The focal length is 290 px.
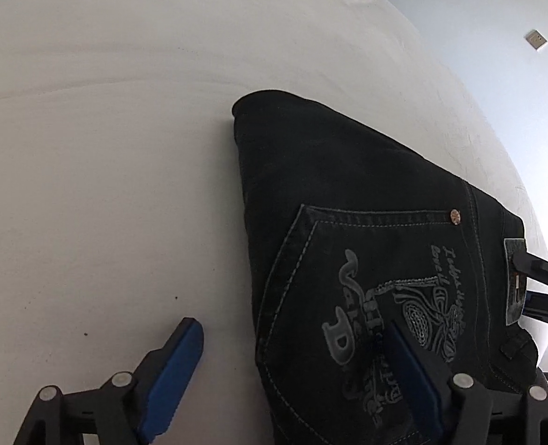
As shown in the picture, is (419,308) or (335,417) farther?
(419,308)

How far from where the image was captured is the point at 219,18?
9.06 inches

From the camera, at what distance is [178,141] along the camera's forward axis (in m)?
0.152

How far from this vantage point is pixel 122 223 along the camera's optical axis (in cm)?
12.1

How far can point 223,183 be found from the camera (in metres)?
0.153

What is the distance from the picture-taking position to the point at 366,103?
253 millimetres

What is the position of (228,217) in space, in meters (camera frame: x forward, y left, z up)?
(0.145, 0.023, 0.003)

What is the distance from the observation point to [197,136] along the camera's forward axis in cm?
16.0

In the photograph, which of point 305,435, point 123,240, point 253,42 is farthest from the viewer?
point 253,42

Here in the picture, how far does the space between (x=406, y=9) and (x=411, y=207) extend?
0.755 m

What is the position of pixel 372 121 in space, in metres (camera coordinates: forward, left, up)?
(0.243, -0.089, 0.095)

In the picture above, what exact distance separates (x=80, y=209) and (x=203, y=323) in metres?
0.080

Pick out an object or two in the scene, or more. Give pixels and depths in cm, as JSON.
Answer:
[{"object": "white bed", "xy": [81, 131], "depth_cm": 13.0}]

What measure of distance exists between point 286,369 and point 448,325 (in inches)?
4.27

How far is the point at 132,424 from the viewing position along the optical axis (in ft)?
0.170

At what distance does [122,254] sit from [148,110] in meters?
0.091

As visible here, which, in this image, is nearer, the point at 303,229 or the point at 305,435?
the point at 305,435

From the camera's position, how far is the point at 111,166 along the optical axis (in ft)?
0.426
